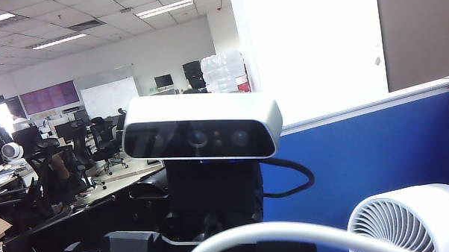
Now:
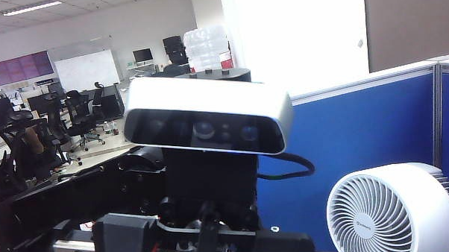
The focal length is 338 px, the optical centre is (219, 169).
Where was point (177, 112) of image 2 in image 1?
moved
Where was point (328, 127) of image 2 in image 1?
[344, 149]
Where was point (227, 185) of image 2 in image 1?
moved
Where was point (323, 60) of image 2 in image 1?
[340, 79]
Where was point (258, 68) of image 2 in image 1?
[275, 89]
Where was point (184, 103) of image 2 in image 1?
moved
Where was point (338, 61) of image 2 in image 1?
[356, 79]
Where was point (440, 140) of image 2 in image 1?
out of view
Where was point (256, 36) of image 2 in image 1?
[272, 59]
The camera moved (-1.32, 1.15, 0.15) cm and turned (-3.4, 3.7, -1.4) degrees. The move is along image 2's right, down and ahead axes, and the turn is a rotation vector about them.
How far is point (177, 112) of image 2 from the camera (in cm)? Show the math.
In image 1: it moved, so can't triangulate
Estimated depth ~ 14.6 cm
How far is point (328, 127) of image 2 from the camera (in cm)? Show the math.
In image 1: (344, 149)
Lens distortion: small
Corrected for the turn = (344, 149) rotated by (3.4, -3.7, 1.4) degrees = (321, 132)
Parallax in x = 321 - 328 = -7 px, too small to triangulate
Estimated depth ~ 68.7 cm
